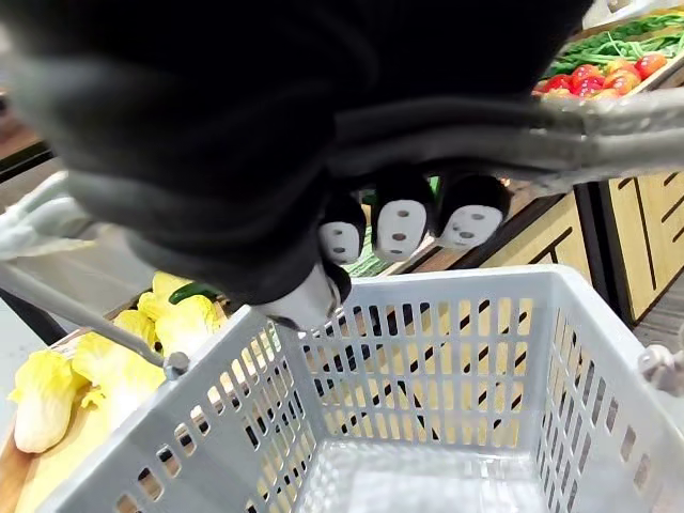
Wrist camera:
Prompt: need distance the handle at pixel (503, 135) to the point at (569, 285)
Don't use digits.
Response: eight inches

Prompt: Can you tell how far the handle at pixel (503, 135) is from the camera? Don't use digits.
Response: three inches

Prompt: Find the distance between the point at (569, 285) and the camera. Don't use digits.
Response: nine inches

